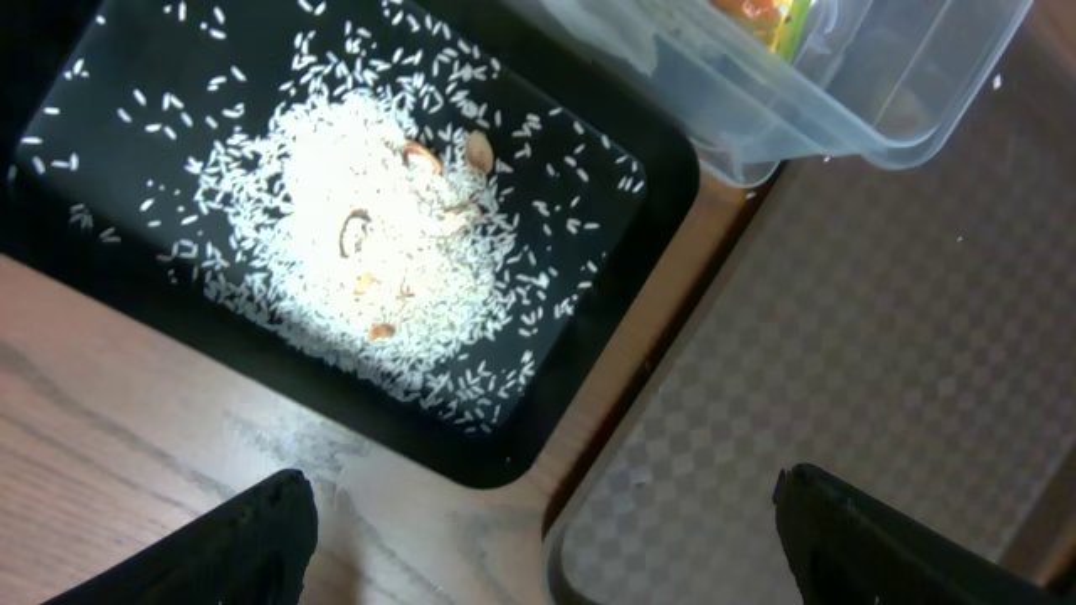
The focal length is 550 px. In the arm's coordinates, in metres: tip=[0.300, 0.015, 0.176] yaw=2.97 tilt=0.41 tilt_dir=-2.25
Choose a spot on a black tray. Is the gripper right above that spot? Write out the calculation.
Black tray: pixel (483, 459)
Going straight down, the gripper lands at: (465, 333)
Error right in the picture ≈ 0.008 m
Error up in the picture ≈ -0.062 m
Picture right, in the arm's axes = (cos(yaw), sin(yaw)) = (cos(2.97), sin(2.97)) = (-0.985, 0.171)
Picture up, in the arm's axes = (-sin(yaw), cos(yaw)) = (-0.171, -0.985)
Move = error right * picture right + error up * picture up = 0.008 * (-0.985, 0.171) + (-0.062) * (-0.171, -0.985) = (0.003, 0.062) m
New position = tip + move = (0.300, 0.015) + (0.003, 0.062) = (0.303, 0.077) m
Length of the move = sqrt(0.003^2 + 0.062^2) = 0.062 m
Lined up (within 0.02 m)? 0.062 >= 0.02, so no
